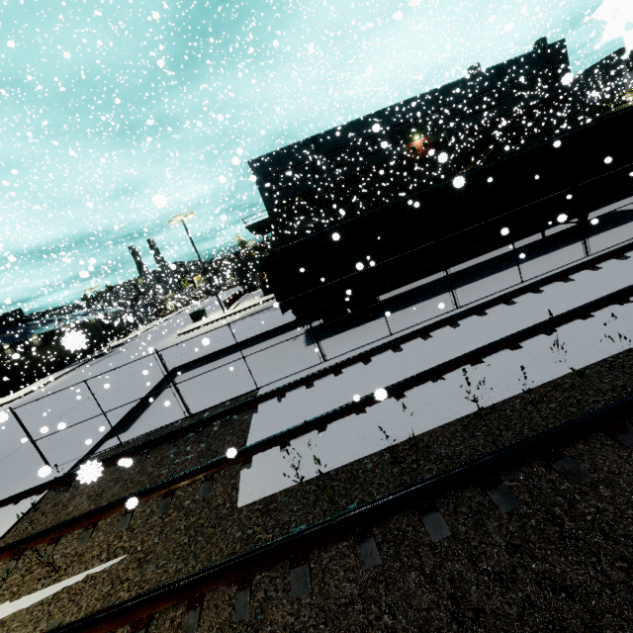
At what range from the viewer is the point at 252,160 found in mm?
37656

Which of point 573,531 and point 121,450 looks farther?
point 121,450

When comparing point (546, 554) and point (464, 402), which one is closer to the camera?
point (546, 554)

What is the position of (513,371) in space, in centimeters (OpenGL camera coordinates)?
(329, -92, -528)

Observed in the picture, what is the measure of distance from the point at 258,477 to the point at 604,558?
4.23 m

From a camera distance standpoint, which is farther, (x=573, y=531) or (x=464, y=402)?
(x=464, y=402)

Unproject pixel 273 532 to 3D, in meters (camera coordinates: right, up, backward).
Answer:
(-0.53, -2.68, -3.93)

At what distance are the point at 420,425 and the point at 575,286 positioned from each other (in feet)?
18.6

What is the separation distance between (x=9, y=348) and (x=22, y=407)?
3054 cm

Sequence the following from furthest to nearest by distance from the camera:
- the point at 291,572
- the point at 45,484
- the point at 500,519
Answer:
the point at 45,484
the point at 291,572
the point at 500,519

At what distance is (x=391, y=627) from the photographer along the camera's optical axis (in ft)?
8.55

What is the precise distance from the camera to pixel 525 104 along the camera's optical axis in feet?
129

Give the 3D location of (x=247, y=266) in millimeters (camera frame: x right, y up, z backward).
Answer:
(-10411, 7565, -47938)

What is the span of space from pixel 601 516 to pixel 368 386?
4.06 m

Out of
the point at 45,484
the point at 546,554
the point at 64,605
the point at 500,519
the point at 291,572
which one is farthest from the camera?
the point at 45,484

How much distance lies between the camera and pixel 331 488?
14.3 ft

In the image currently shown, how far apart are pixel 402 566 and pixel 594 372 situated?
13.0ft

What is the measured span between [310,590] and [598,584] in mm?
2410

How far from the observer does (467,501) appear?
3.38 metres

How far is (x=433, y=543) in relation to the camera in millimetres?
3109

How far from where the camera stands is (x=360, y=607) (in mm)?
2822

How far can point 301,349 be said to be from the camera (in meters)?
12.4

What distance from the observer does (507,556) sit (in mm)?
2775
